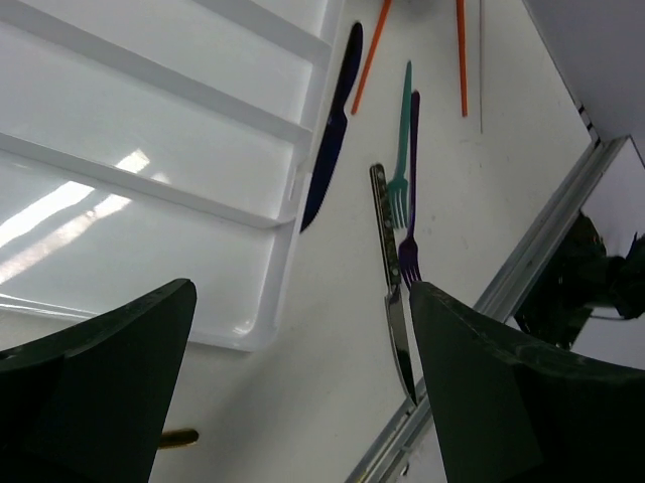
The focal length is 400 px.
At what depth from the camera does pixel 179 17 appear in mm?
299

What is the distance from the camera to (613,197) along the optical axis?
22.35 inches

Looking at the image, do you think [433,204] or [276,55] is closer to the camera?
[276,55]

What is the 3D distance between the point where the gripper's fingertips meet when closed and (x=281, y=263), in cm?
15.7

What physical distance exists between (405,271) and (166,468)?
0.843 feet

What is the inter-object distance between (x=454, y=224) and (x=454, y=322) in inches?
13.44

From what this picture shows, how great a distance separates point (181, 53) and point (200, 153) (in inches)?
3.05

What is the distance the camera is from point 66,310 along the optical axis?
250 millimetres

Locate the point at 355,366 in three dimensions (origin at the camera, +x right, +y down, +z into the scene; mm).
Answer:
(36, 108, 351)

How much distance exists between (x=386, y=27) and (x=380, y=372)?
1.123 ft

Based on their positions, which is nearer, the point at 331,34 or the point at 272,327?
the point at 272,327

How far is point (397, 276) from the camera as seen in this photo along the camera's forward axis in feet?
1.238

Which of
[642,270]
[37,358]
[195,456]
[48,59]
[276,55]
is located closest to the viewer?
[37,358]

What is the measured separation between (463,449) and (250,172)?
10.18 inches

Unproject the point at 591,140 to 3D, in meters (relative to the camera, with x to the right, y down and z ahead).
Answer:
(0.405, -0.154, 0.574)

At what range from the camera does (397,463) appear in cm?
36.0

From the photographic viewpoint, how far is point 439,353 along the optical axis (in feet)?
0.380

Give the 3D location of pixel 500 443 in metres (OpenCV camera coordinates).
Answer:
(0.037, 0.039, 0.078)

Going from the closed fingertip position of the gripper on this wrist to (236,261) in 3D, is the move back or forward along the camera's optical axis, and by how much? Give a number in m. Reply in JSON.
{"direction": "forward", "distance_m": 0.156}

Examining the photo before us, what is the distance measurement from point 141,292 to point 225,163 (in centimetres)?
11.3

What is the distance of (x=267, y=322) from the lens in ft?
0.961

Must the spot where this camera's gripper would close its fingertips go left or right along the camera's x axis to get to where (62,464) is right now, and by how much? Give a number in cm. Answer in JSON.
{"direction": "left", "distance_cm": 4.4}

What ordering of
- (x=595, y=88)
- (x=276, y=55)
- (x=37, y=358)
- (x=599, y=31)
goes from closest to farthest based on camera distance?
(x=37, y=358), (x=276, y=55), (x=599, y=31), (x=595, y=88)

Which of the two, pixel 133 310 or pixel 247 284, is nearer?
pixel 133 310

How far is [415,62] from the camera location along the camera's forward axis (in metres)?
0.416

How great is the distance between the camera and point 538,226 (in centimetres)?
49.3

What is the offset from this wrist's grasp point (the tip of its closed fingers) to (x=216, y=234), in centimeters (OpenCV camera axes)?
(-6.9, -2.4, 15.0)
